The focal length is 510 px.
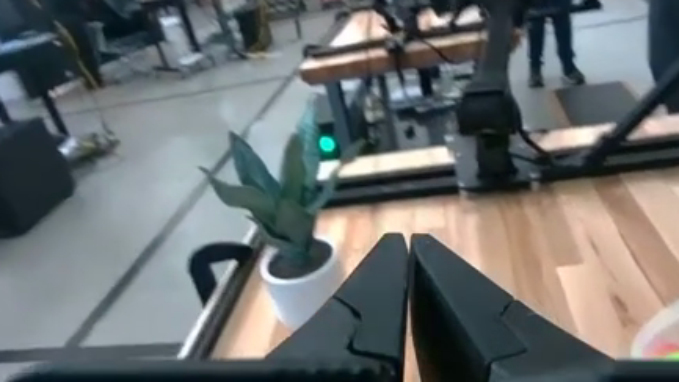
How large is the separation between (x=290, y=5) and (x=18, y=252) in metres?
3.818

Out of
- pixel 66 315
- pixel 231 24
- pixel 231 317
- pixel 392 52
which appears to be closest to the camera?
pixel 231 317

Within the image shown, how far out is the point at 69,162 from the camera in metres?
4.408

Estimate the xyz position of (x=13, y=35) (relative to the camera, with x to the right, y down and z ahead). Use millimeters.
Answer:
(-2805, -1349, 4467)

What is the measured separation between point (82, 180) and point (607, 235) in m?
4.175

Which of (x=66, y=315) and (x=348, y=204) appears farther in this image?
(x=66, y=315)

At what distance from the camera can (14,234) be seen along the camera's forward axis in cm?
348.6

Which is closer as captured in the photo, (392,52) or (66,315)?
(392,52)

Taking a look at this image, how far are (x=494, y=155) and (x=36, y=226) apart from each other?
358.4 centimetres

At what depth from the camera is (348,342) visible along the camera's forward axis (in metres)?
0.062

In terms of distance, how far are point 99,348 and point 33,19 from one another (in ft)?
11.754

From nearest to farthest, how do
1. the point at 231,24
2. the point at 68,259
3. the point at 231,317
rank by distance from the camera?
the point at 231,317
the point at 68,259
the point at 231,24

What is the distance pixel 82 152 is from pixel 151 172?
39.98 inches

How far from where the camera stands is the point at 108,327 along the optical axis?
7.816 ft

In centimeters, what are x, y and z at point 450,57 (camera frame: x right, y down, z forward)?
(40.6, -48.8, 181.0)

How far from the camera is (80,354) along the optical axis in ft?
7.393

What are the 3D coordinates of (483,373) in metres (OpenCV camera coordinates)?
(0.017, 0.022, 0.061)

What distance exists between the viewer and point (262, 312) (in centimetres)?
66.7

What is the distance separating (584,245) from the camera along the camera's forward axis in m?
0.636

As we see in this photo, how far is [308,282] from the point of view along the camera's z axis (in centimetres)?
59.1

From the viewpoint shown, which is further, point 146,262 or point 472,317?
point 146,262

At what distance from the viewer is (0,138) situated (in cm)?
341.2

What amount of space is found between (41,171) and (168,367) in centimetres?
416.3
